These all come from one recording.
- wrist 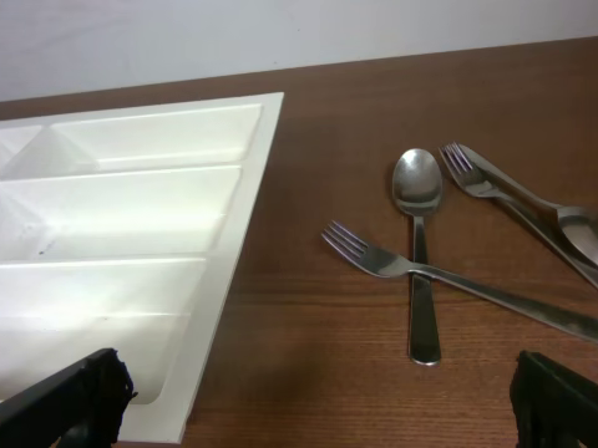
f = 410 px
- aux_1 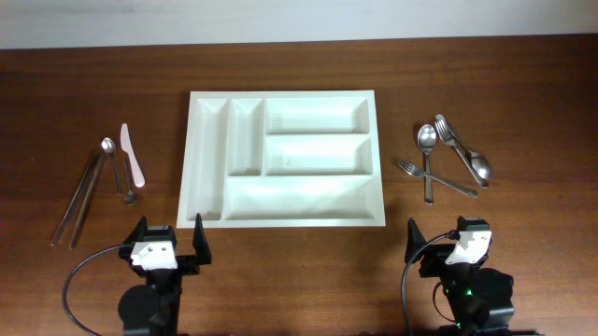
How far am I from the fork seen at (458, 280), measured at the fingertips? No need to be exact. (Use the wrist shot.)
about 21 cm

